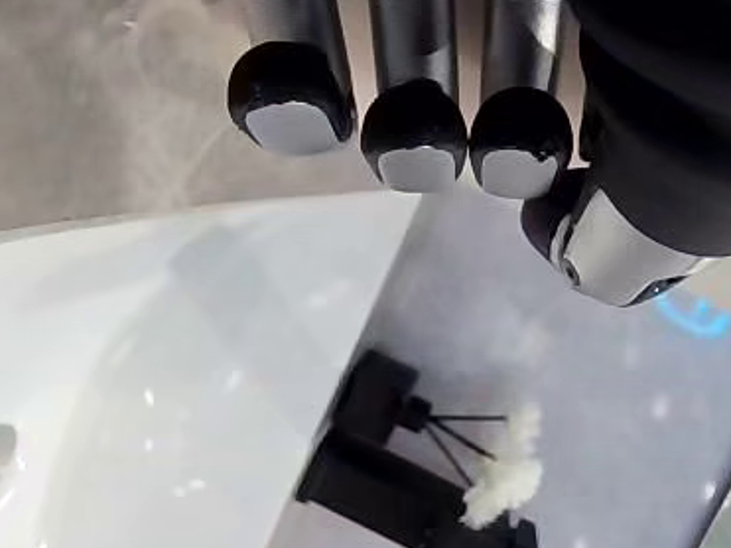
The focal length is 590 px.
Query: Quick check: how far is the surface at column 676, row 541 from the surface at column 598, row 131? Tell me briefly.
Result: 0.466 meters
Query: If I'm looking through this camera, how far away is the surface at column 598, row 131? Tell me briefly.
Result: Roughly 0.075 meters.
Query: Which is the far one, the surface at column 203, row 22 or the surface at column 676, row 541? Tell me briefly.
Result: The surface at column 676, row 541 lies farther out.
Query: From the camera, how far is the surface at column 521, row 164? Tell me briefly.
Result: About 0.099 meters from the camera.
